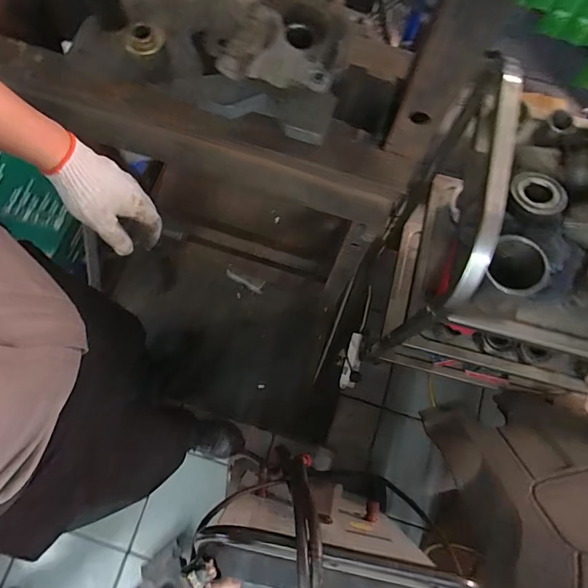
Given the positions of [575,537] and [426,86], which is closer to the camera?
[426,86]

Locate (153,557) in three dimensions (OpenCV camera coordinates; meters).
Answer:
(-0.403, 0.754, 1.178)

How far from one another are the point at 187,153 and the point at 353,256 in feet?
1.501

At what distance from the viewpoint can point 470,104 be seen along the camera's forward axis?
0.754 meters

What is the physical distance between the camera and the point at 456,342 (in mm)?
922

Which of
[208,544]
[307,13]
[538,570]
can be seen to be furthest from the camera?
[538,570]

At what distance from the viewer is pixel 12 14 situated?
0.651m

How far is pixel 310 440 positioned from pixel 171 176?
1004 millimetres

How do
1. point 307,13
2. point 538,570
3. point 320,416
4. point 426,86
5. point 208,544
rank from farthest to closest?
point 320,416 → point 538,570 → point 208,544 → point 307,13 → point 426,86

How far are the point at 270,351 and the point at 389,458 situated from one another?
52.6 cm

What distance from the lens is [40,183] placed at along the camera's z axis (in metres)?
1.170

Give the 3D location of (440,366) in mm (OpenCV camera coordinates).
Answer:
(425, 210, 1191)

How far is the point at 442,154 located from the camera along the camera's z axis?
93.6cm

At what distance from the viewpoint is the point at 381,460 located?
135.4 cm

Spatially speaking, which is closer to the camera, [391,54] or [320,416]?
[391,54]

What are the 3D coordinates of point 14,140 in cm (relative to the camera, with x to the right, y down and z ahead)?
(-27.6, -15.1, 40.7)

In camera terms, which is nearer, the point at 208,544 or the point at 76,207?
the point at 76,207

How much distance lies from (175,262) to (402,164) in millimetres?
963

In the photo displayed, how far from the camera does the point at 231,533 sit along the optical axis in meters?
0.518

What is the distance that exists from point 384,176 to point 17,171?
108.9 cm

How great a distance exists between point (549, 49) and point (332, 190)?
1236 millimetres

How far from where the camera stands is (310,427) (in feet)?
4.191

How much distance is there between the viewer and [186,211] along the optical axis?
1440mm
